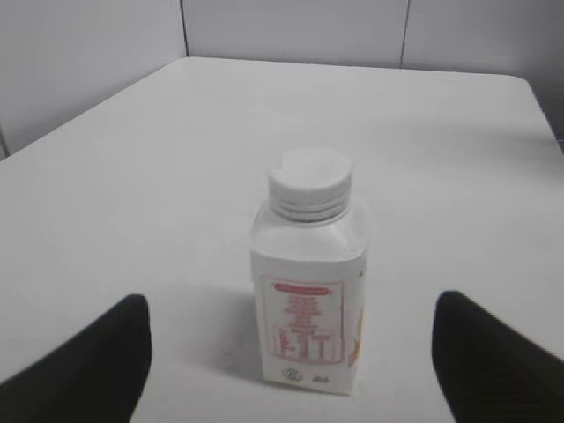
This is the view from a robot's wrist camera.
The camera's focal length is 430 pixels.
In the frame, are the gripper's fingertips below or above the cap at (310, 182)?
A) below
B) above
A
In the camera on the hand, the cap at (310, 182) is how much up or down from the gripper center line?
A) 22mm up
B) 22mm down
A
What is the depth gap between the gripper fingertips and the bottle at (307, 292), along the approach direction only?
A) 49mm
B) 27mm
A
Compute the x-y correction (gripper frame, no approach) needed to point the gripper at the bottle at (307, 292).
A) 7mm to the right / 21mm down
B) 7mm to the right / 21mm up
A
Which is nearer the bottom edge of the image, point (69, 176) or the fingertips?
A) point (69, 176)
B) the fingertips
B
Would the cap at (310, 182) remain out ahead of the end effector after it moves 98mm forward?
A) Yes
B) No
B
